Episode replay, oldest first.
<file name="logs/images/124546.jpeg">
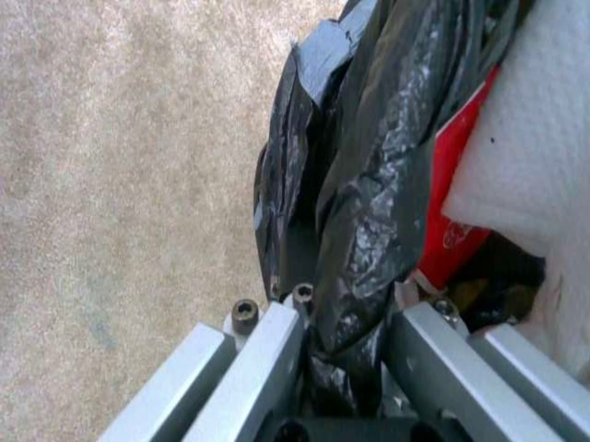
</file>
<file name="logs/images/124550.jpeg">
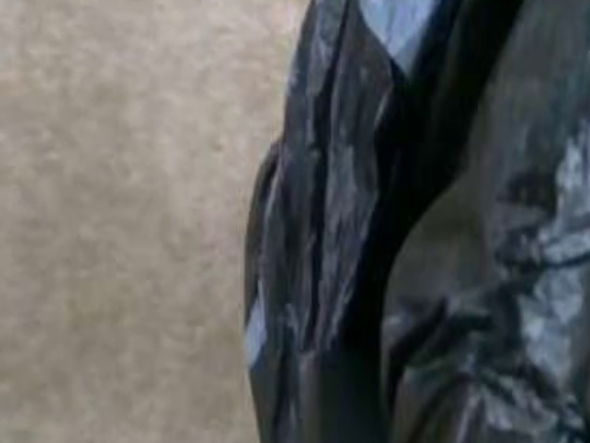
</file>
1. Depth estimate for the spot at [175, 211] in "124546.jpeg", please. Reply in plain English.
That's 14.9 in.
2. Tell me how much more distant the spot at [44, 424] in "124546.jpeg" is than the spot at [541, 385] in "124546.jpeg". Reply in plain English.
The spot at [44, 424] in "124546.jpeg" is 9.1 in farther back.
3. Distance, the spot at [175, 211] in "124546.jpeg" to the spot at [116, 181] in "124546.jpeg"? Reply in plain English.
They're about 2.7 in apart.
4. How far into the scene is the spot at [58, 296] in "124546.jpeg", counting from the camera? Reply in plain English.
12.2 in, roughly.
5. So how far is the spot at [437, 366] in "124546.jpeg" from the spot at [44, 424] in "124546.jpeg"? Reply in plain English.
The distance is about 15.1 in.
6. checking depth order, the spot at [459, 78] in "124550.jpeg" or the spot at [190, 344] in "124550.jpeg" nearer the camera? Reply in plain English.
Pretty sure it's the spot at [459, 78] in "124550.jpeg".
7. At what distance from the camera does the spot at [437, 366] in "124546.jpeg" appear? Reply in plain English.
It's about 2.9 in away.
